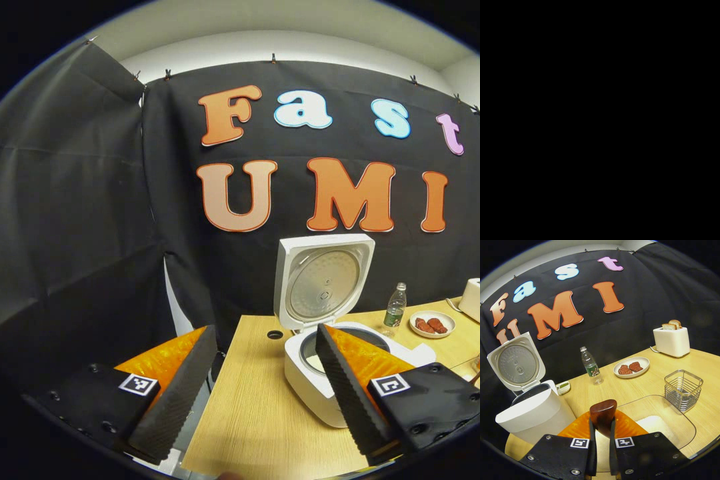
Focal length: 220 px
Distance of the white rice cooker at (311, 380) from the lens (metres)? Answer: 0.290 m.
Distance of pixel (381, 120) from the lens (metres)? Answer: 0.608 m.
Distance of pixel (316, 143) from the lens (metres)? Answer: 0.704 m.
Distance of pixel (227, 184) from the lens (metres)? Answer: 0.832 m.
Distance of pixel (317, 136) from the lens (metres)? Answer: 0.697 m.
